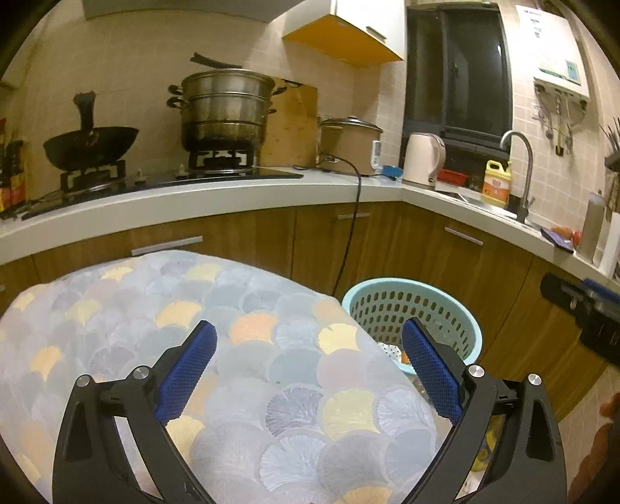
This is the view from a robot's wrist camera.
* **the surface at column 203, row 146 depth value:** 58 centimetres
* **the surface at column 352, row 334 camera range:** 26 centimetres
* **the surface at column 203, row 80 depth from viewpoint:** 47 centimetres
* **farther-by the surface at column 324, row 169 vs the surface at column 220, row 143:** 38 centimetres
* **the surface at column 354, row 111 distance to camera:** 120 centimetres
